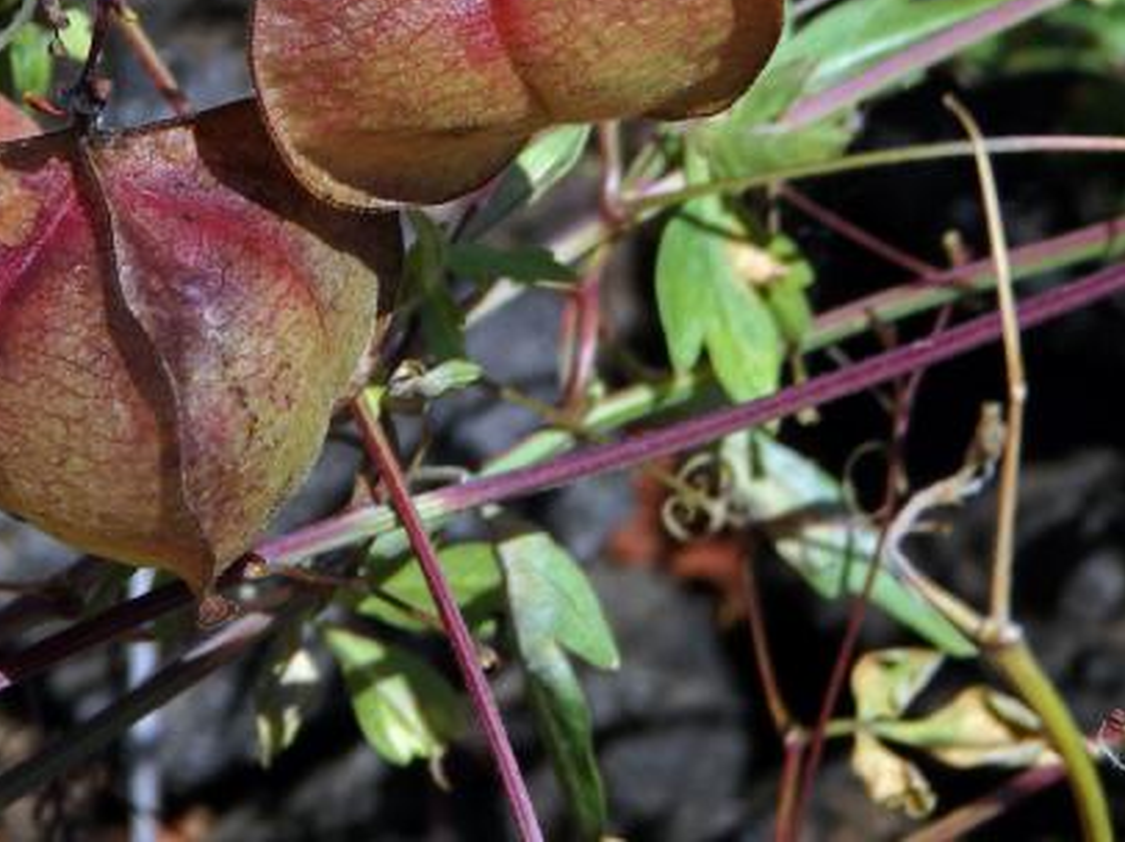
the green leaf at <547, 660> span across (cm): 0.6
range to the balloon-shaped seed pod at <112, 333> (cm): 15.9
